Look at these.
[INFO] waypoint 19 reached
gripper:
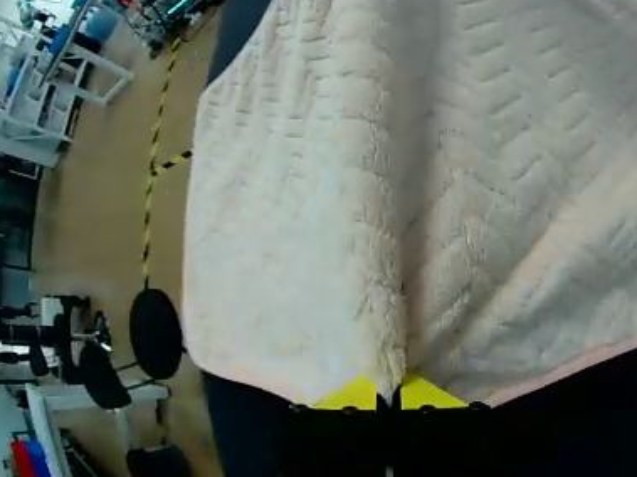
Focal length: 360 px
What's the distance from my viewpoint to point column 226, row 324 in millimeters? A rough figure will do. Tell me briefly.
Maybe 285 millimetres.
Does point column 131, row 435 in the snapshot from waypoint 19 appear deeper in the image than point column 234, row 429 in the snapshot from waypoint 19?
yep
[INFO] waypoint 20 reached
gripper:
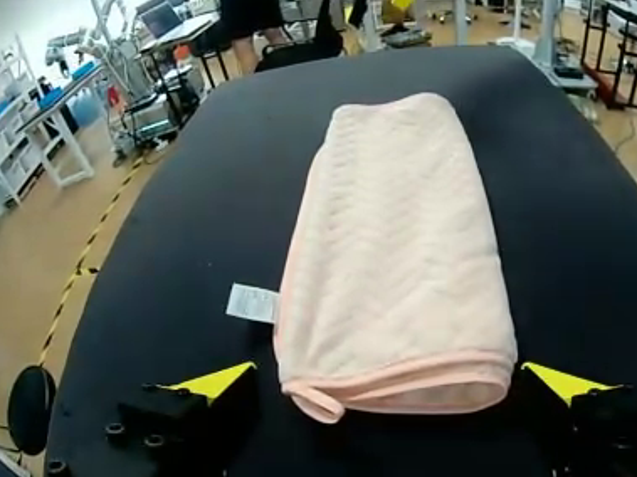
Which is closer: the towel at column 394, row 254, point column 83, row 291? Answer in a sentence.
The towel at column 394, row 254 is in front.
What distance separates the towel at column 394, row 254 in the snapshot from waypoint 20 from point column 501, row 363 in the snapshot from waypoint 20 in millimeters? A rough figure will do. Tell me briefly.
approx 111 millimetres
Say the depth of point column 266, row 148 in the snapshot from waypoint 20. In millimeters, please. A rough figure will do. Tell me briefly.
484 millimetres, roughly.
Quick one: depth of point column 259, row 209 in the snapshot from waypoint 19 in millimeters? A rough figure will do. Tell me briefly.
Roughly 280 millimetres.
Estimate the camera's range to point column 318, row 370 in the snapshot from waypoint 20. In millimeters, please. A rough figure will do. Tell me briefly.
Somewhere near 211 millimetres.
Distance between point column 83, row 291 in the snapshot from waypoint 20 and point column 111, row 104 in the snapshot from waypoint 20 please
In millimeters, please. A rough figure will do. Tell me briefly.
Somewhere around 2833 millimetres.
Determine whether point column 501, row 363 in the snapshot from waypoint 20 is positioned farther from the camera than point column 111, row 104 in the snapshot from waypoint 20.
nope
